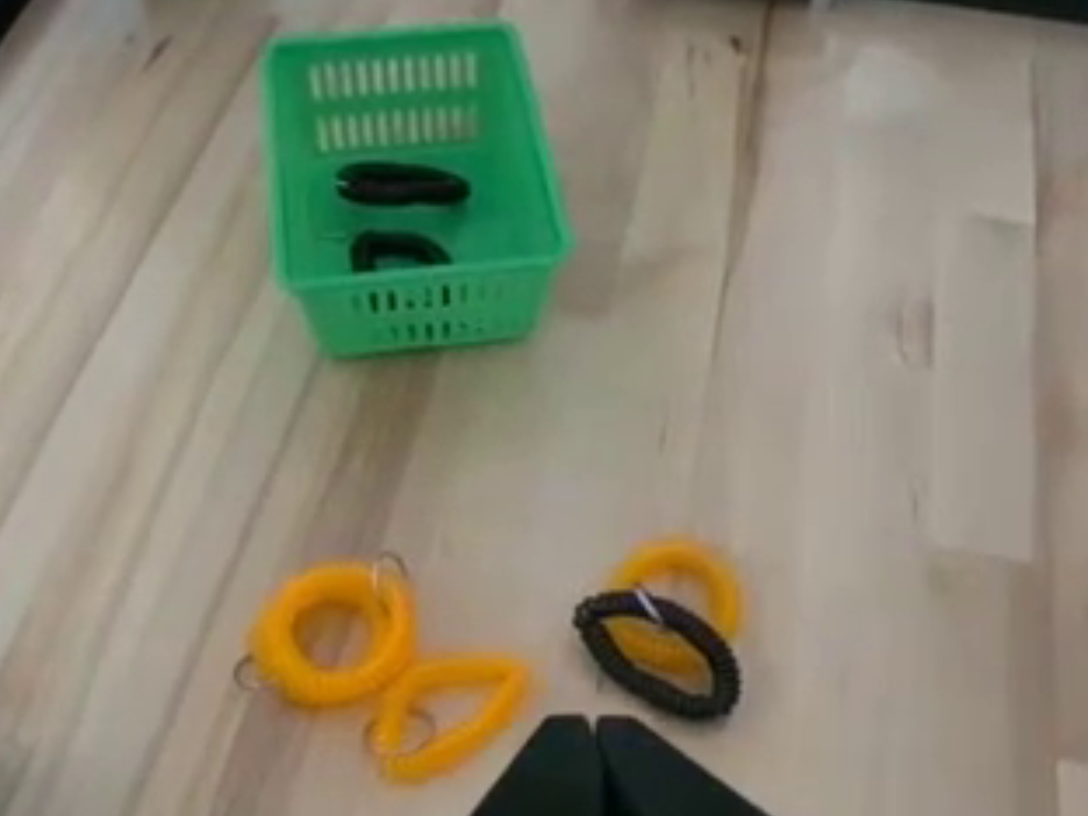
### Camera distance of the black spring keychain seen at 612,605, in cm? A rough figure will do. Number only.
40

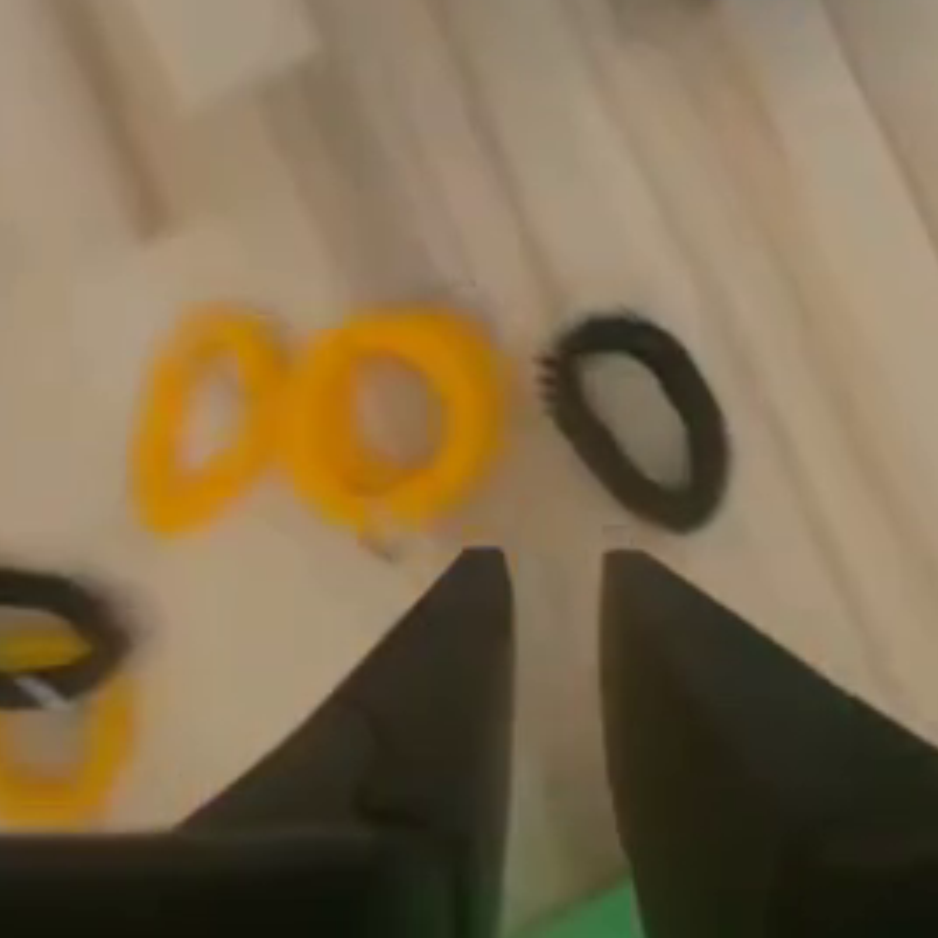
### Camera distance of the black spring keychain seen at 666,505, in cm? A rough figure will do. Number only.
28

